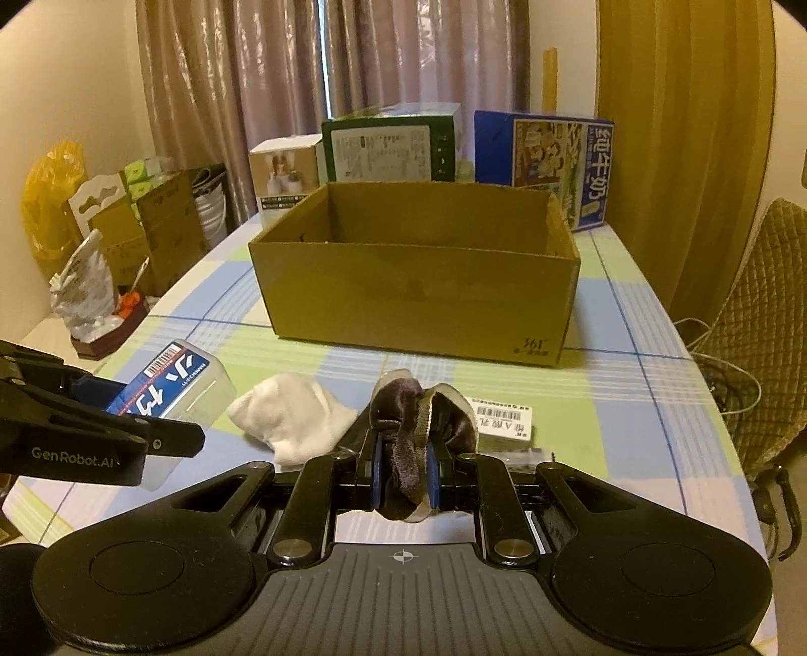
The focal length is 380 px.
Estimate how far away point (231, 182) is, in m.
1.543
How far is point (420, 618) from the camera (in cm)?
4.3
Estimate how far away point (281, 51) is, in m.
1.182
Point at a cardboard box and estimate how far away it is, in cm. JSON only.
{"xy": [427, 267], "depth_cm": 34.4}
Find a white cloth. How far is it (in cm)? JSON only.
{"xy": [287, 411], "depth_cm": 30.6}
